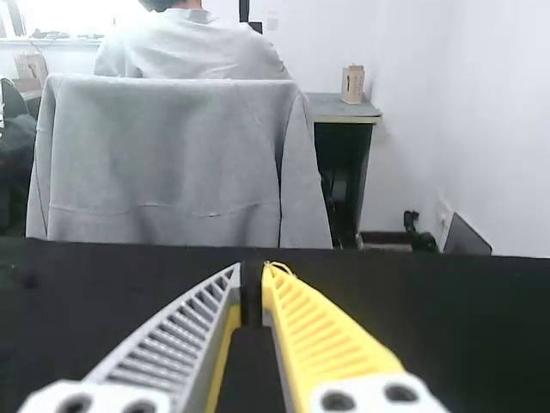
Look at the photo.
What distance is point (29,362) from the camera at? Report lengths in cm. Round it. Number only. -> 42
Which of point (479,192) and point (247,212) is at the front, depth-wise? -> point (247,212)
What's the distance to point (137,226) from the camera position? Report lengths in cm. Round it. Number only. -> 72
Are the camera and point (382,310) separated by more than 100 cm? -> nope
Looking at this photo, what's the depth of point (522,142)? Report lengths in cm. Round it. Number only. -> 116
What distance is point (520,279) from the camera at? Report lengths in cm. Round it. Number only. -> 55
